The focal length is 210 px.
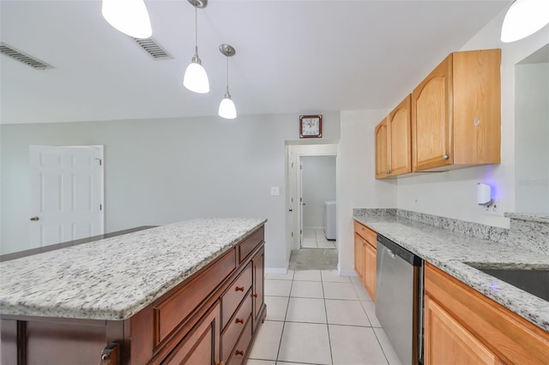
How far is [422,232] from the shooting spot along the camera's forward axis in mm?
1728

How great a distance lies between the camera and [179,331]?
728 millimetres

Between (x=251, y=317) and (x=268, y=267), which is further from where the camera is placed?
(x=268, y=267)

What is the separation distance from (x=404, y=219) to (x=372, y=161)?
0.89 metres

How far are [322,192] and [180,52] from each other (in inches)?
202

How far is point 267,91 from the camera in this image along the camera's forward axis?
240cm

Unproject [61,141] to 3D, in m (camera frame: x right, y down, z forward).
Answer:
(-3.55, -0.68, 3.50)

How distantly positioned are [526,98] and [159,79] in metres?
2.89

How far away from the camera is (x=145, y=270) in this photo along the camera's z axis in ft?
2.39

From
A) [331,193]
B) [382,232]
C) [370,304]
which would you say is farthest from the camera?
[331,193]

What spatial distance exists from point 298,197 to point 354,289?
209 cm

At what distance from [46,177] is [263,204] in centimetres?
317

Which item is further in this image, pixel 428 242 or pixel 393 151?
pixel 393 151

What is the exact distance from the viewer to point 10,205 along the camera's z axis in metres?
3.45

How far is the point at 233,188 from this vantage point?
3232 mm

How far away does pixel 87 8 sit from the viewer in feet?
4.30

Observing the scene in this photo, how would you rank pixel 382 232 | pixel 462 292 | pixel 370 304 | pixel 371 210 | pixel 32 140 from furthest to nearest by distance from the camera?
pixel 32 140 → pixel 371 210 → pixel 370 304 → pixel 382 232 → pixel 462 292

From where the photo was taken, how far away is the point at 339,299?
2354 mm

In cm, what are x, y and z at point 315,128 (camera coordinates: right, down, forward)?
(59, -79, 305)

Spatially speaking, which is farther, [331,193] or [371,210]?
[331,193]

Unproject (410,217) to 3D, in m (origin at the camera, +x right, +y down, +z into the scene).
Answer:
(1.64, 0.42, 2.53)

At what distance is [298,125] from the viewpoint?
122 inches

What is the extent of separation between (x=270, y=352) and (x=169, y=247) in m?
1.25
